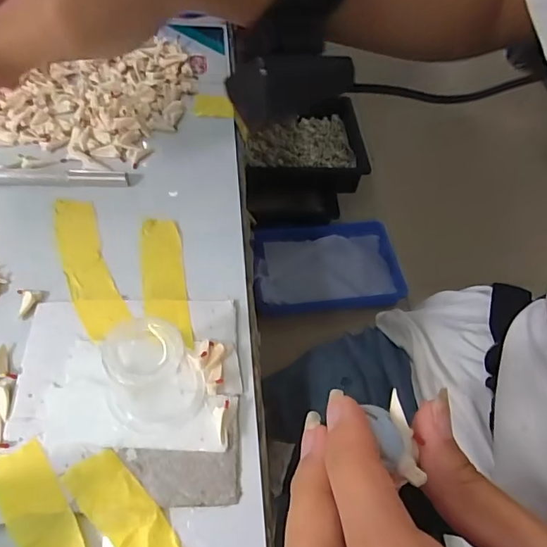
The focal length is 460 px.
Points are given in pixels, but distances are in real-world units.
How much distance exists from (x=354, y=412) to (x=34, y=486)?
12.2 cm

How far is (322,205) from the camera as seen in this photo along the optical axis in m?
1.23

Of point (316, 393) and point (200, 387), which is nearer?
point (200, 387)

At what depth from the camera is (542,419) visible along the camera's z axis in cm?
23.8

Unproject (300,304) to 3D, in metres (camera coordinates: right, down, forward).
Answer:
(0.065, 0.075, 1.074)

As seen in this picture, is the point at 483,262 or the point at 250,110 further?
the point at 483,262

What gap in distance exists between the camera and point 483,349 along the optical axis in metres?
0.33

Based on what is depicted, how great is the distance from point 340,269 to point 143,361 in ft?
3.35

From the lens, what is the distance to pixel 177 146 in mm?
287

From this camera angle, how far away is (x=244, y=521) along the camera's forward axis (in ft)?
0.54

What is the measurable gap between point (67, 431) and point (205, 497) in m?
0.06

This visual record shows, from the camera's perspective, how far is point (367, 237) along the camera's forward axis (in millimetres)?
1210

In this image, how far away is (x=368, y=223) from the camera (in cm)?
121.9

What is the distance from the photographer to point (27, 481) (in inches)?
6.54

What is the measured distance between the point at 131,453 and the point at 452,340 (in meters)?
0.26

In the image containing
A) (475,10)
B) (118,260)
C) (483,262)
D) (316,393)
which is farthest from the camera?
(483,262)

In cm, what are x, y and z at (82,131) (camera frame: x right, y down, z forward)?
(-10.8, -7.9, 27.8)

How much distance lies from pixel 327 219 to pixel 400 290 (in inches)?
11.23

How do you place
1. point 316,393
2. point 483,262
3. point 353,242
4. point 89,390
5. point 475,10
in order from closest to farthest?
1. point 89,390
2. point 475,10
3. point 316,393
4. point 353,242
5. point 483,262

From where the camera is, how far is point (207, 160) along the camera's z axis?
0.926 feet

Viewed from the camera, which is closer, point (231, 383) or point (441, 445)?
point (441, 445)

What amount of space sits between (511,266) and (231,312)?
1.44 meters

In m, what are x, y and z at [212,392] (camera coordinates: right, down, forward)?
(-0.025, 0.050, 0.189)
